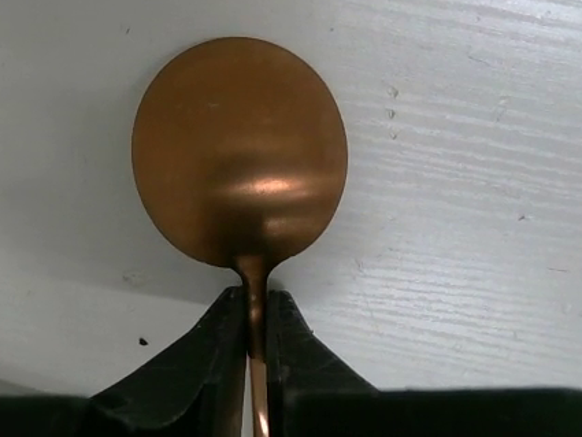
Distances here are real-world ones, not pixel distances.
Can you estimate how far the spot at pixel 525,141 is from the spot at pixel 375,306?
roughly 5.8 cm

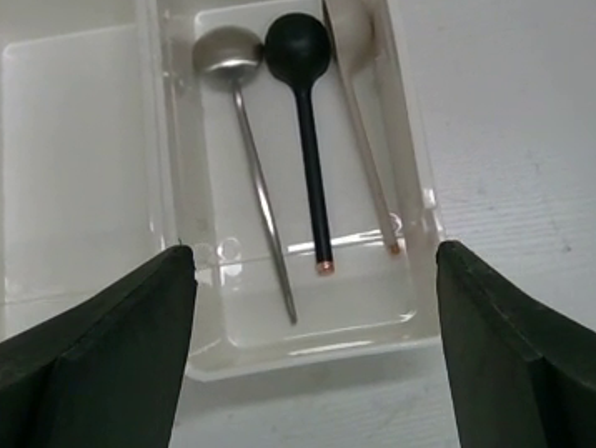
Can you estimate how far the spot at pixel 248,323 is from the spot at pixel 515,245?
roughly 17.7 cm

